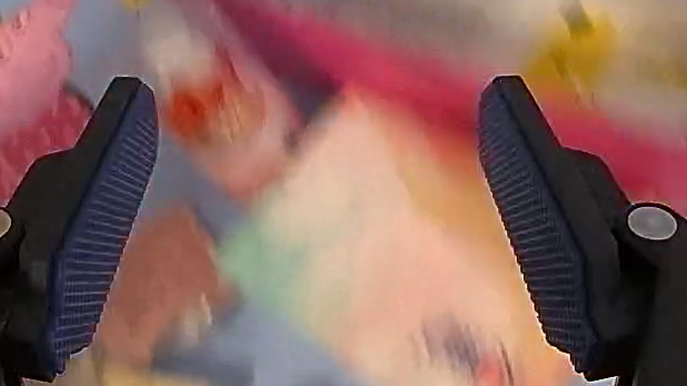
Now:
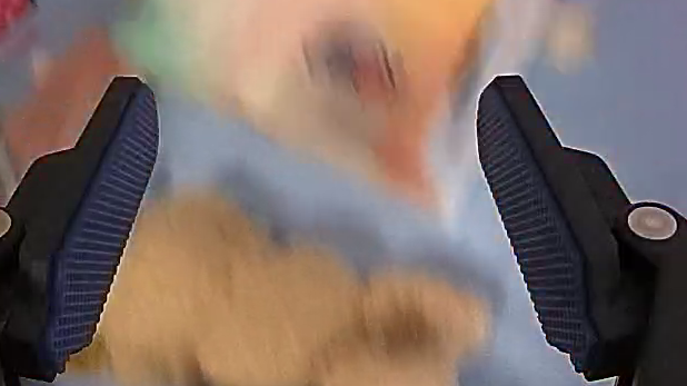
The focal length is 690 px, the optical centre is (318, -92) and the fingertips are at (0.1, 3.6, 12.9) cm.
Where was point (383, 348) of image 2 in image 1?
out of view
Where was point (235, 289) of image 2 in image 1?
out of view
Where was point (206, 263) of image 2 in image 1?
out of view
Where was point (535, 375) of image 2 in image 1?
out of view
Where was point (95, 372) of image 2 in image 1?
out of view
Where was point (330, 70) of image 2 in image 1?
[450, 356]
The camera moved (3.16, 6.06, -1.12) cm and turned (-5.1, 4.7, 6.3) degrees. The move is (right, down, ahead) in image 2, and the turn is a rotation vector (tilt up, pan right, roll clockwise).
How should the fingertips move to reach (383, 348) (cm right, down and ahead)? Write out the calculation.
Match in image 1: out of view, so can't triangulate
Depth by eye ≈ 15.1 cm
Right of the camera ≈ 1.7 cm
Down from the camera ≈ 11.3 cm
Offset = (right, down, depth) − fingertips = (1.7, 11.3, 15.1) − (0.1, 3.6, 12.9) = (1.6, 7.7, 2.2) cm
Between the fingers? no
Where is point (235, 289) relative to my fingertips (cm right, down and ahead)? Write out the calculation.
Match in image 1: out of view, so can't triangulate
Depth by eye ≈ 17.6 cm
Right of the camera ≈ -2.4 cm
Down from the camera ≈ 11.0 cm
Offset = (right, down, depth) − fingertips = (-2.4, 11.0, 17.6) − (0.1, 3.6, 12.9) = (-2.5, 7.4, 4.7) cm
Between the fingers? no
